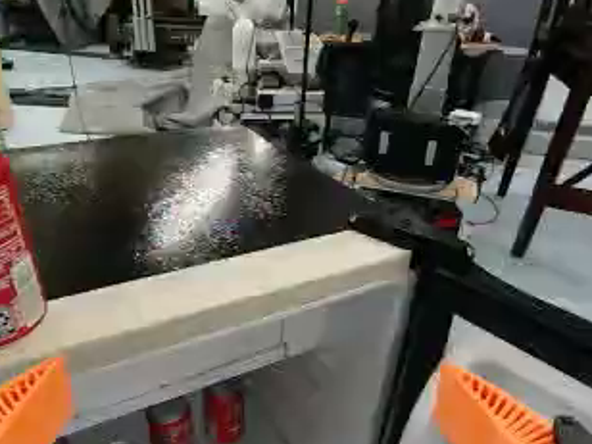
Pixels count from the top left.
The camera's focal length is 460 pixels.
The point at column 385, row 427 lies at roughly forty-five centimetres from the camera.
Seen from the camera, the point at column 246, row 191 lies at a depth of forty-five centimetres.
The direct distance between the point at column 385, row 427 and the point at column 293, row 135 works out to two hundred thirteen centimetres.
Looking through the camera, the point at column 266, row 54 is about two hundred sixty-three centimetres away.
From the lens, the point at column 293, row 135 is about two hundred forty-seven centimetres away.
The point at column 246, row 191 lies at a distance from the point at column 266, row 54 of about two hundred thirty-five centimetres.
